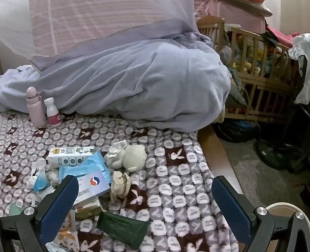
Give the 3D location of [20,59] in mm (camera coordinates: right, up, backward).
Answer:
(-1587, 832, -1246)

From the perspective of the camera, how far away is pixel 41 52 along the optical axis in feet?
1.559

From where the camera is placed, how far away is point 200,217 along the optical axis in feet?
0.781

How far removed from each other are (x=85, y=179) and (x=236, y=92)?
0.523 m

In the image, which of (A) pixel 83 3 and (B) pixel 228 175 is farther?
(A) pixel 83 3

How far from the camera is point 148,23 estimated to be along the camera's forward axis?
524mm

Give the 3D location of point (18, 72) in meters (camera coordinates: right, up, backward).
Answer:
(-1.101, 0.461, -0.879)

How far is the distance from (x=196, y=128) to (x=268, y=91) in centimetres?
93.0

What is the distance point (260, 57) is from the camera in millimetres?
804

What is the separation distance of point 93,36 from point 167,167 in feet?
1.775

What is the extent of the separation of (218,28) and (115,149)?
913 millimetres

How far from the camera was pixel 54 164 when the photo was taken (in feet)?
1.032

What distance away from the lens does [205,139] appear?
1.452 ft

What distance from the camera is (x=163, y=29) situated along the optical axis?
57.1 centimetres

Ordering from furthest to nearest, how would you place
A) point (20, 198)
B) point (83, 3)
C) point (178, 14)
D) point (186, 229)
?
1. point (178, 14)
2. point (83, 3)
3. point (20, 198)
4. point (186, 229)

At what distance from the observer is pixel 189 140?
0.409m

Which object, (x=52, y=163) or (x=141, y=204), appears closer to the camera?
(x=141, y=204)
